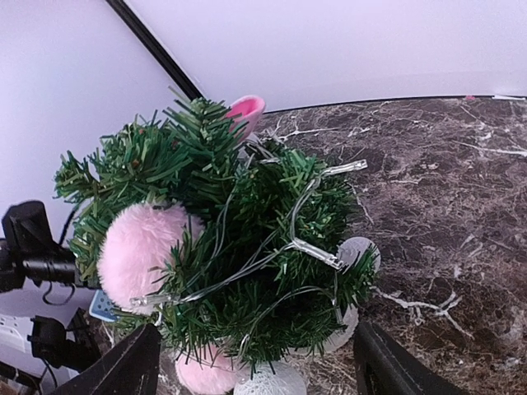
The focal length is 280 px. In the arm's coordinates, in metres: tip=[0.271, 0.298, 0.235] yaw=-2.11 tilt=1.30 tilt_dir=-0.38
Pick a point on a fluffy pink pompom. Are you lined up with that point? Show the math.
Fluffy pink pompom: at (143, 234)
Spot straight below the gripper: (368, 386)
Error right in the picture ≈ -0.039 m
Error up in the picture ≈ 0.042 m
Picture right, in the arm's axes = (cos(yaw), sin(yaw)) = (cos(-2.11), sin(-2.11)) = (-0.513, -0.858)
Picture up, in the arm's axes = (-sin(yaw), cos(yaw)) = (0.858, -0.513)
Move = error right · picture right + error up · picture up = -0.039 · (-0.513, -0.858) + 0.042 · (0.858, -0.513) = (0.056, 0.012) m
Goal = tip + move = (0.271, 0.298) + (0.056, 0.012) = (0.327, 0.310) m
Distance to move = √(0.056² + 0.012²) = 0.057 m
Lined up (within 0.02 m)? 0.057 ≥ 0.02, so no
